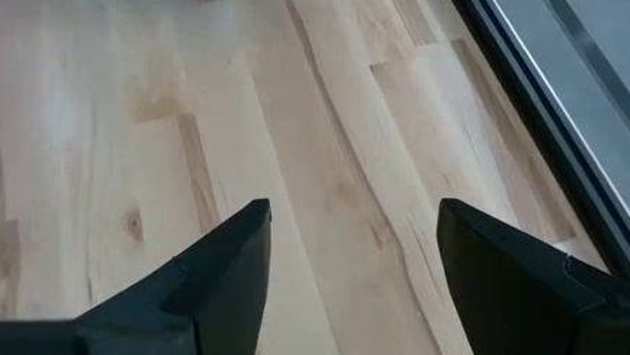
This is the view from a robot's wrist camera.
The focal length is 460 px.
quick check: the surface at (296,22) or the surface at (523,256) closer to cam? the surface at (523,256)
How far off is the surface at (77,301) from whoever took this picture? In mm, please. approx. 252mm
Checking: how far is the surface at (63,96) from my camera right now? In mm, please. approx. 300mm
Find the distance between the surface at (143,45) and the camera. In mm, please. approx. 325mm
